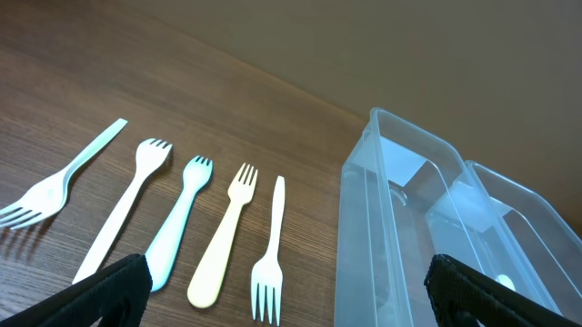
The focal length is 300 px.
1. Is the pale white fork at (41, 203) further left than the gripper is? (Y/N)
Y
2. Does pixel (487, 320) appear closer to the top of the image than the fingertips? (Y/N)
N
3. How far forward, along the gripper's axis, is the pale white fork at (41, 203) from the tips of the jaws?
around 4.3 in
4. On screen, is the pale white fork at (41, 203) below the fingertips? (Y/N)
N
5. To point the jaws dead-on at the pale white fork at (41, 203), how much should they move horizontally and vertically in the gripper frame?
left: 7.2 in, then down: 1.9 in
